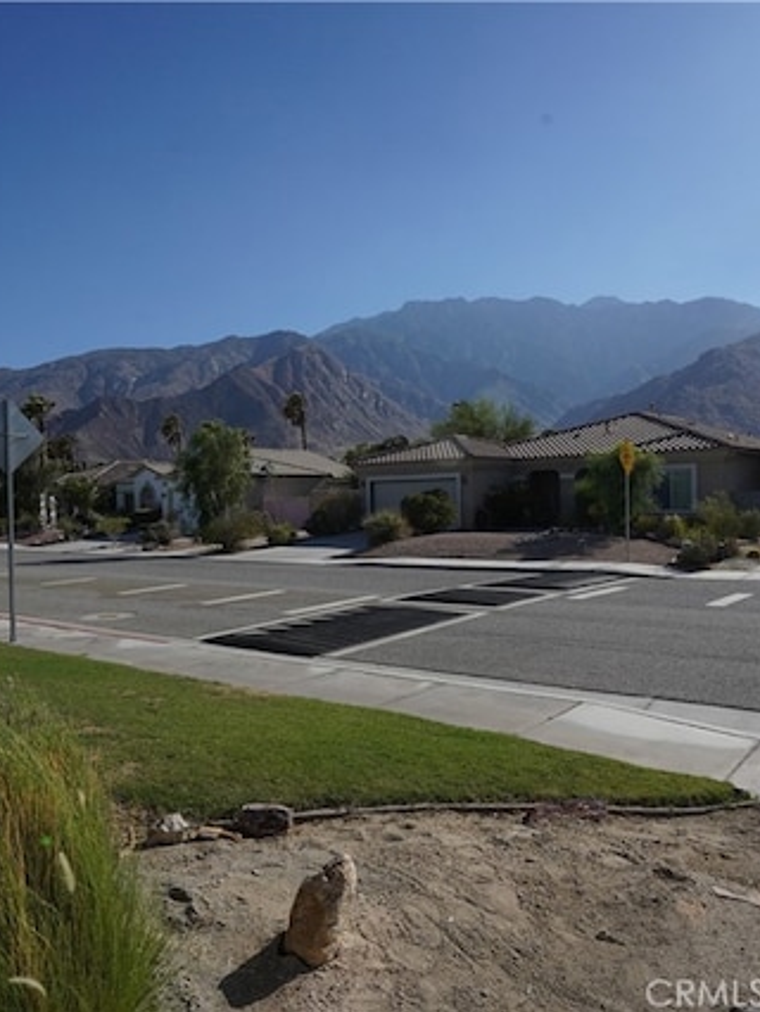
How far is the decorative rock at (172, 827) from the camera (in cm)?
477.7
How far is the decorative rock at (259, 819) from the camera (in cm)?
497.3
